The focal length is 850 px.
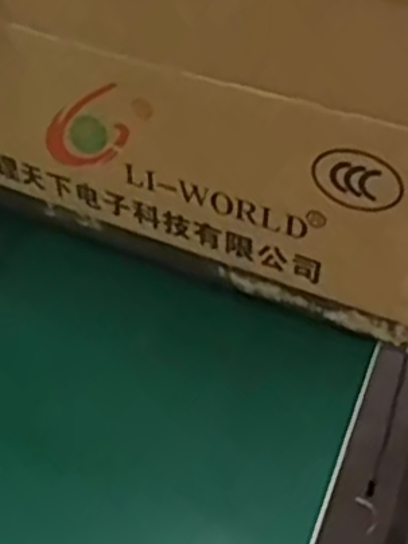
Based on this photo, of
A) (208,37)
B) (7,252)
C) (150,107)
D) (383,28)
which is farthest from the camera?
(7,252)

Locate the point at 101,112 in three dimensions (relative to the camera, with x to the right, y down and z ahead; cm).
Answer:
(-5.8, -9.0, 47.8)

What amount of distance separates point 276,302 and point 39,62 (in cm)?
19.8

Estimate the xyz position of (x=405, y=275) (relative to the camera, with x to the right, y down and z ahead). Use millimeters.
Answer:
(109, 2, 458)

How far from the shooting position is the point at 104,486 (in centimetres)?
44.2

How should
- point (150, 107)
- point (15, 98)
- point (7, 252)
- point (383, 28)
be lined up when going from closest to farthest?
point (383, 28), point (150, 107), point (15, 98), point (7, 252)

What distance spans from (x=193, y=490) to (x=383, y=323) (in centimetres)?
14.7

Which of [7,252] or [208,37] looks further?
[7,252]

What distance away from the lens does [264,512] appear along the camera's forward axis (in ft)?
1.394

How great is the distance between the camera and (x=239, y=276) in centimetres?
51.8

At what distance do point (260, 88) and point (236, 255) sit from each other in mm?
120

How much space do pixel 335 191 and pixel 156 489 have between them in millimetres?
181

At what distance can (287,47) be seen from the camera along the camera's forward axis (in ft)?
1.298

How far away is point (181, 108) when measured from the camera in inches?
17.78

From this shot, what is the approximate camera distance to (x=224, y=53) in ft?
1.359

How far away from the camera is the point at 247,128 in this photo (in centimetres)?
43.9

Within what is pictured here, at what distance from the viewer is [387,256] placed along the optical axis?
455 mm

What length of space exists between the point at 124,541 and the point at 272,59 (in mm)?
248

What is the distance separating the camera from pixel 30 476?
0.443 meters

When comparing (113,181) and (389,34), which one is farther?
(113,181)

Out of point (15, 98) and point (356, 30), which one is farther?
point (15, 98)

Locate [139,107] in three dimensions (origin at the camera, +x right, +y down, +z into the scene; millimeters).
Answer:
(-35, -90, 463)

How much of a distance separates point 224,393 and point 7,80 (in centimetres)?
22.4
